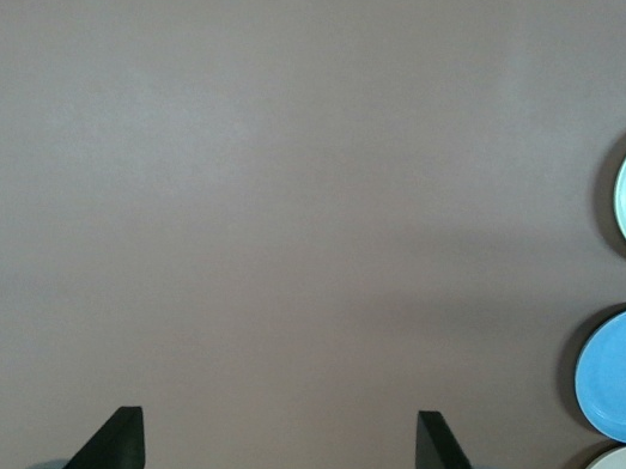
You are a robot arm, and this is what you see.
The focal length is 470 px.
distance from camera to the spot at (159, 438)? 643 millimetres
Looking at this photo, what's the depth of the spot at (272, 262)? 618 millimetres
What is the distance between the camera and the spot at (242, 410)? 639 millimetres
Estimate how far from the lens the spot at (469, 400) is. 637 millimetres
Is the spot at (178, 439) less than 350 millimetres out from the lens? No
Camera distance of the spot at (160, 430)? 642 millimetres
